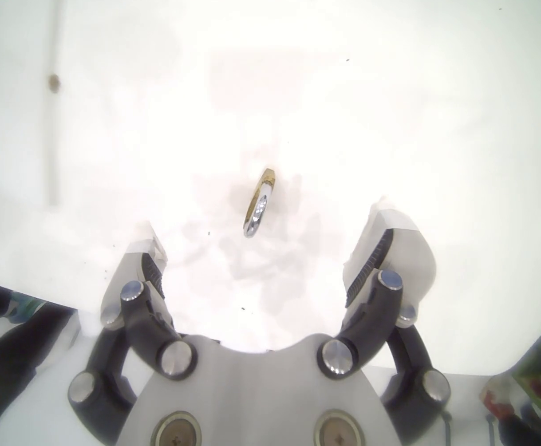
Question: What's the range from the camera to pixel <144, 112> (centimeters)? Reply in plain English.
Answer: Estimated at 16.0 centimetres.

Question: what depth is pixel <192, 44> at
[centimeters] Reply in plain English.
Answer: I'd estimate 14.2 centimetres.

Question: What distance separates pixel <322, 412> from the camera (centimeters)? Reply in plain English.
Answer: Somewhere near 5.0 centimetres.

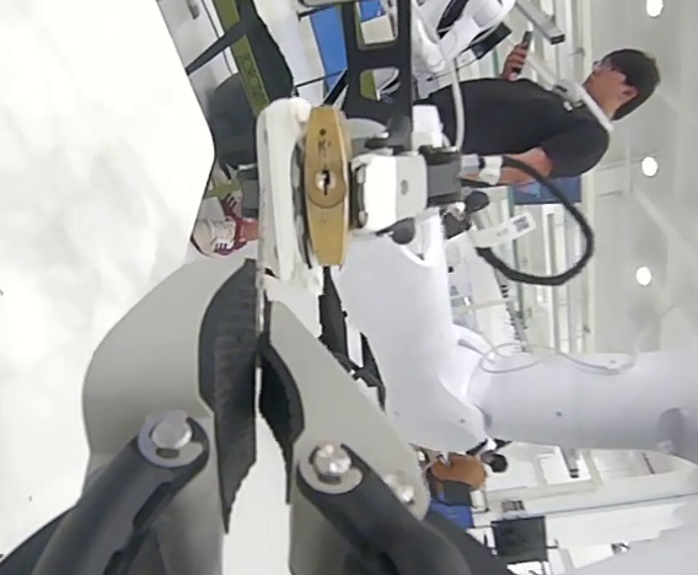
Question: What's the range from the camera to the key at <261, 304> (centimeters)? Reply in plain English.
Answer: Estimated at 12.3 centimetres.

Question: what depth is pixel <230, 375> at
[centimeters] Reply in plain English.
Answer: I'd estimate 10.9 centimetres.

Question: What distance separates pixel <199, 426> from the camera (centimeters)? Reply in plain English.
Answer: Somewhere near 8.8 centimetres.

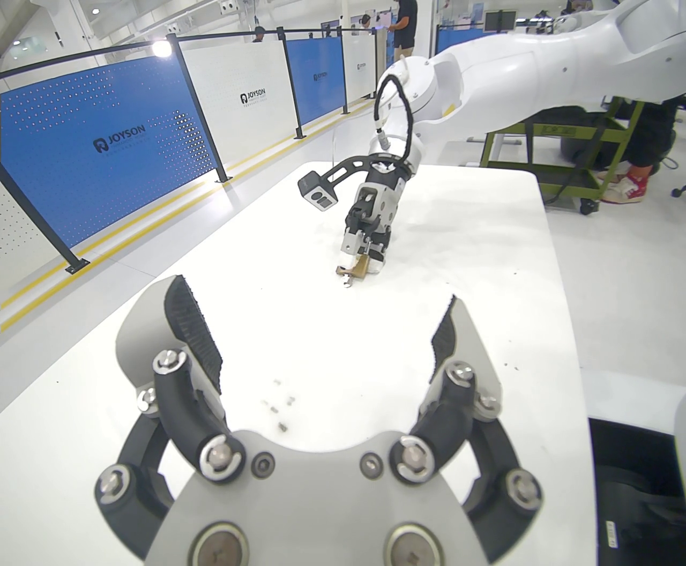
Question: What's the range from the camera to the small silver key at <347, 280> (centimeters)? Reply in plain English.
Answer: Estimated at 37.1 centimetres.

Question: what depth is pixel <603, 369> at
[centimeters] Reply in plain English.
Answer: I'd estimate 80.2 centimetres.

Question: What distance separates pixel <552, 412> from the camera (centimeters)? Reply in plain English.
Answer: Somewhere near 21.3 centimetres.

